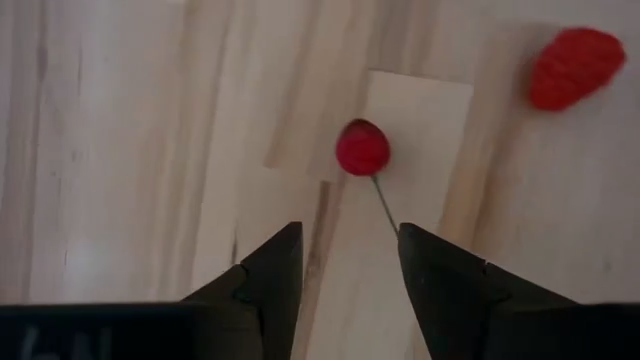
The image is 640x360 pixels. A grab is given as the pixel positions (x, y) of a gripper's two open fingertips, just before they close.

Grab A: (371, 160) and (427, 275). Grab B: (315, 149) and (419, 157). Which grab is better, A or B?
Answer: B

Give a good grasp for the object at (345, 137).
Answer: [[357, 197], [373, 100]]

